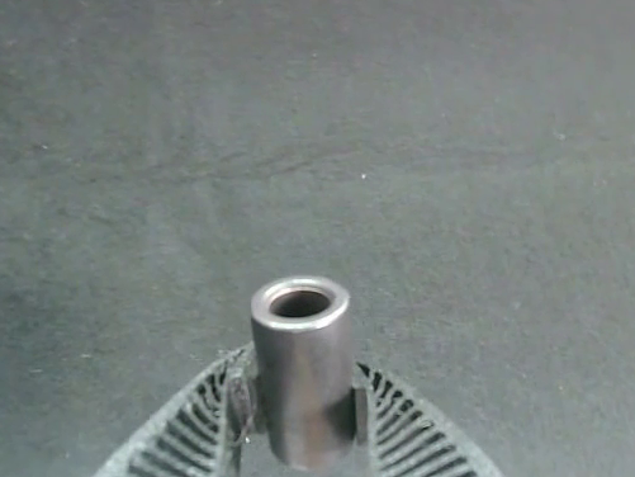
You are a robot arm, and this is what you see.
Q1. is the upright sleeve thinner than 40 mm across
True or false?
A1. True

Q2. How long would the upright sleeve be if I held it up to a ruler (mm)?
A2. 42 mm

